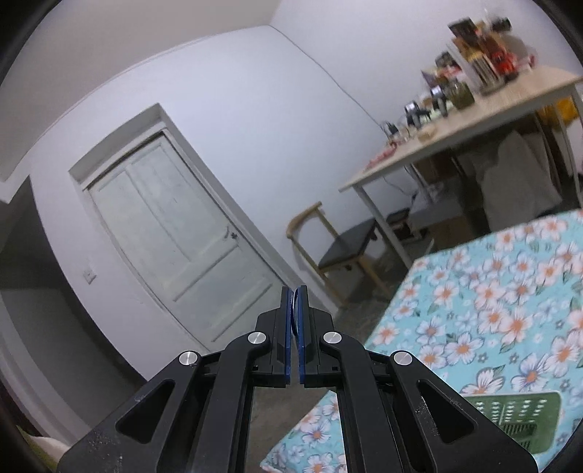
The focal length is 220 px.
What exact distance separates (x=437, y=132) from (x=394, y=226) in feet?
3.461

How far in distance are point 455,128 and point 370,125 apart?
1.733 m

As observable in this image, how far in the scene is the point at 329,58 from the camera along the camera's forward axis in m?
1.767

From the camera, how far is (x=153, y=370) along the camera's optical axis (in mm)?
1189

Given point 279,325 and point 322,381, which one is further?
point 279,325

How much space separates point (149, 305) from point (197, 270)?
1.513ft

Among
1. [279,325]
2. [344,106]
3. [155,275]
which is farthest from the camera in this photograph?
[344,106]

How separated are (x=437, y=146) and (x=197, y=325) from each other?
5.668 ft

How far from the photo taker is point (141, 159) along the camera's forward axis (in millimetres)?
1356

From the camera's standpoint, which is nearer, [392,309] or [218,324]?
[392,309]

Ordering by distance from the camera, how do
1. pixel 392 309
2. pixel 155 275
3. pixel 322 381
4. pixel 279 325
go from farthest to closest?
1. pixel 155 275
2. pixel 392 309
3. pixel 279 325
4. pixel 322 381

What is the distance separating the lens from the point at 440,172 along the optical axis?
130.4 centimetres

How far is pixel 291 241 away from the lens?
1.506 m

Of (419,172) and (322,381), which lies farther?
(419,172)

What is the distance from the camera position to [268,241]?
145.1 cm

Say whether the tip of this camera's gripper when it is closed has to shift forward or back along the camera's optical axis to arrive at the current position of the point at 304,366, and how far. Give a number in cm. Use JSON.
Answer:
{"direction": "back", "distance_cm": 6.2}

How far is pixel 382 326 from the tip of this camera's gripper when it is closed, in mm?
418

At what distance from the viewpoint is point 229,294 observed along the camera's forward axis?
155.2 cm

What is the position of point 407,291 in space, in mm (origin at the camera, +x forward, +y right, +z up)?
(502, 271, -131)

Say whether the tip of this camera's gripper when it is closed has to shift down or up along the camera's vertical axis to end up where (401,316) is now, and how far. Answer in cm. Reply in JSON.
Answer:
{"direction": "down", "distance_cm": 13.8}

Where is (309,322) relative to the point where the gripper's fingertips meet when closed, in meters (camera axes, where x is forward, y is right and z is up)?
(-0.041, 0.003, 0.002)

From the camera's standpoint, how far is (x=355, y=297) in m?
1.568

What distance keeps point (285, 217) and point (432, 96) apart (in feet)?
3.930

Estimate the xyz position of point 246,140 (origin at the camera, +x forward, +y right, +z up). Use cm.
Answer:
(147.5, -37.0, 71.5)

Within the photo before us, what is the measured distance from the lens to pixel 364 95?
1867 millimetres

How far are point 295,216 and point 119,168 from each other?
4.771 feet

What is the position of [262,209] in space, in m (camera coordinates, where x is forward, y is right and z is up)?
(1.456, -0.237, 0.197)
